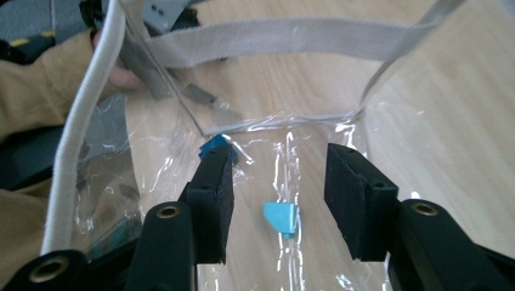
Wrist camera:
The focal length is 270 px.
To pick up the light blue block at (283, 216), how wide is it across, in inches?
1.0 inches.
